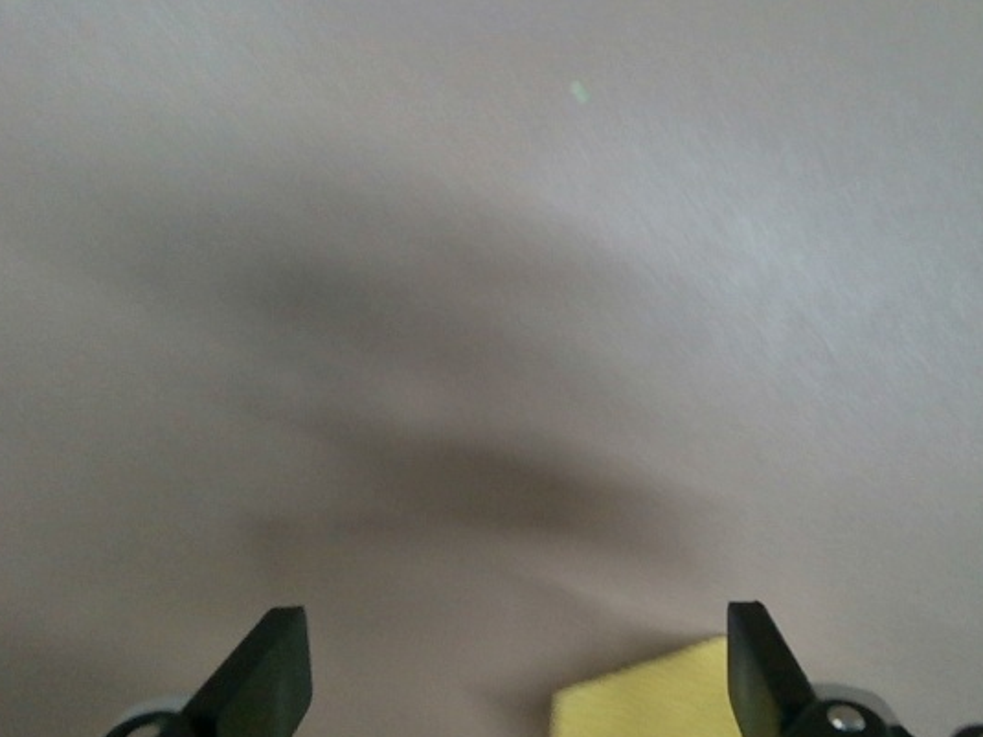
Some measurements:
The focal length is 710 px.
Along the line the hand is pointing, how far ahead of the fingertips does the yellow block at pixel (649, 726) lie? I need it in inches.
The yellow block at pixel (649, 726) is 1.1 in ahead.
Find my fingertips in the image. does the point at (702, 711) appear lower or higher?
The point at (702, 711) is lower in the image.
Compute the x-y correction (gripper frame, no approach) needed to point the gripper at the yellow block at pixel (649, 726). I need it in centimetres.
The alignment correction needed for the yellow block at pixel (649, 726) in the gripper's frame is 3.4 cm right and 4.8 cm down.
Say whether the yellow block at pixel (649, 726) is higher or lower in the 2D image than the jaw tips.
The yellow block at pixel (649, 726) is lower in the 2D image.
